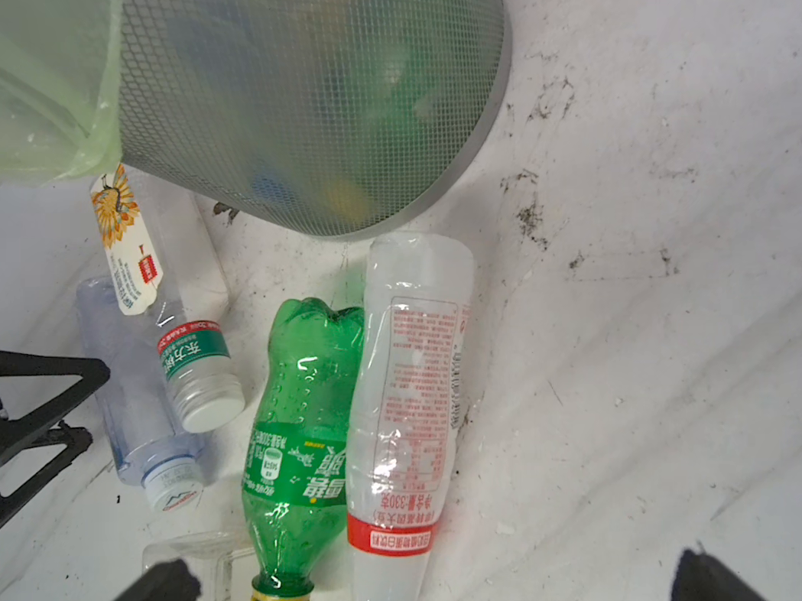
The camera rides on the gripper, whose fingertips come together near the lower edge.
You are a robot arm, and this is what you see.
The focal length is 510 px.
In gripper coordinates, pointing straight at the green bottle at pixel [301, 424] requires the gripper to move down.
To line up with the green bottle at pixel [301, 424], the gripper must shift left.
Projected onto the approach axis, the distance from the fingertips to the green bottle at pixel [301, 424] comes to 14.8 centimeters.
